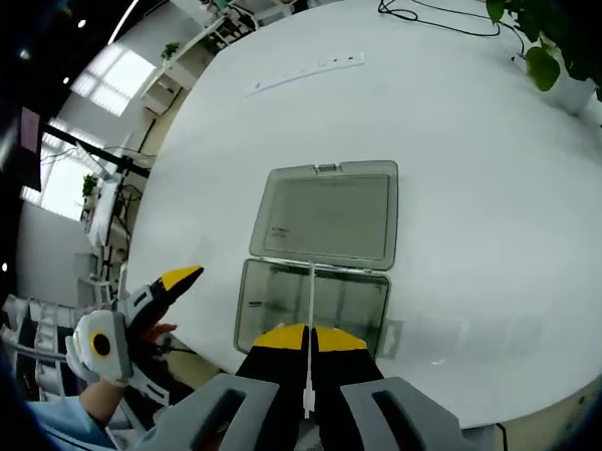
Check: the spot at pixel x=447, y=307 nearer than 3 in to camera? Reply YES or NO.
Answer: NO
From the camera, how far is the spot at pixel x=155, y=297 (inches)?
Answer: 7.0 in
which of the spot at pixel x=430, y=131 and the spot at pixel x=298, y=96 does the camera see from farther away
Answer: The spot at pixel x=298, y=96
Estimate the camera's range to the spot at pixel x=323, y=297. Answer in inches.
Answer: 9.1 in
